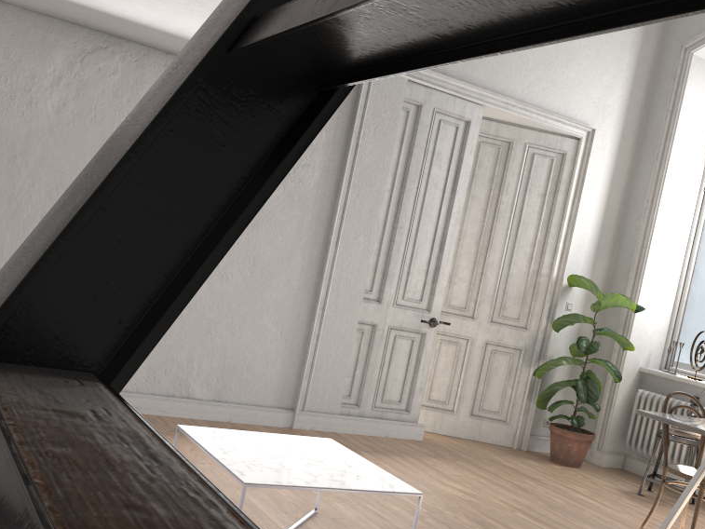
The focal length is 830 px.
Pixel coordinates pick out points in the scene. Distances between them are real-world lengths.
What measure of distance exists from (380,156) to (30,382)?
6.14 meters

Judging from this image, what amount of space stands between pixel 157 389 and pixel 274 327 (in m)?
0.98

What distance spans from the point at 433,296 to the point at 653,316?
2179 millimetres

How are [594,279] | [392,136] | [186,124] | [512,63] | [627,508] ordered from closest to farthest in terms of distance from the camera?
[186,124]
[627,508]
[392,136]
[512,63]
[594,279]

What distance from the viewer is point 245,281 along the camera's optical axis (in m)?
5.99

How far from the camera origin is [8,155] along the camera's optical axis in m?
5.12

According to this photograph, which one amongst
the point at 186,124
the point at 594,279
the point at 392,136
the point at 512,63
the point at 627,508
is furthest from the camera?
the point at 594,279

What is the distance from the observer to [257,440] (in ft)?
12.7

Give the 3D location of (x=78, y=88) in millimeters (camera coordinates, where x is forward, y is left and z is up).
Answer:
(5298, 1768, 1133)

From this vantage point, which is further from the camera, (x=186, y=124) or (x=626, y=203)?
(x=626, y=203)

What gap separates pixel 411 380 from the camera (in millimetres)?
6857

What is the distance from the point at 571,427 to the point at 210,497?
24.1 ft

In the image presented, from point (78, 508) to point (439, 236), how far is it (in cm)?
667

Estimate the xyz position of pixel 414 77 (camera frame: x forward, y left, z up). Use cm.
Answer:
(653, -48, 145)

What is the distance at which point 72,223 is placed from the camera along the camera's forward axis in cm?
42

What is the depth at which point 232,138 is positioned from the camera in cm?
49

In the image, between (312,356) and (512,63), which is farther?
(512,63)

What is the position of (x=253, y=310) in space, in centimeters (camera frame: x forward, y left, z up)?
(605, 73, -34)

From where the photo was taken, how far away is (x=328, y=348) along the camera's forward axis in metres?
6.39

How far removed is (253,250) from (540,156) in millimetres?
2901

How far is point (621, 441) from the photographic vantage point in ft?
24.8

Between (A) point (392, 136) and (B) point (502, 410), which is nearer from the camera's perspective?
(A) point (392, 136)

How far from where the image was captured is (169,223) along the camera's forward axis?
47cm
